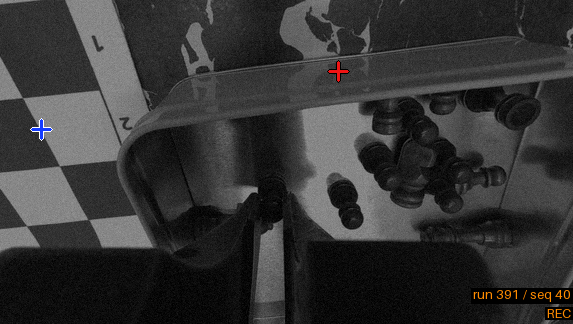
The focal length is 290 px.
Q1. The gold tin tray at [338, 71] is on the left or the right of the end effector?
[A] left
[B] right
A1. B

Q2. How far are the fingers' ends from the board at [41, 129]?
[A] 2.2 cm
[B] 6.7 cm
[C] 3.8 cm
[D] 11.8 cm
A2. D

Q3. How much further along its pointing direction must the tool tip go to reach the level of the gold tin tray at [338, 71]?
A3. 1.7 cm

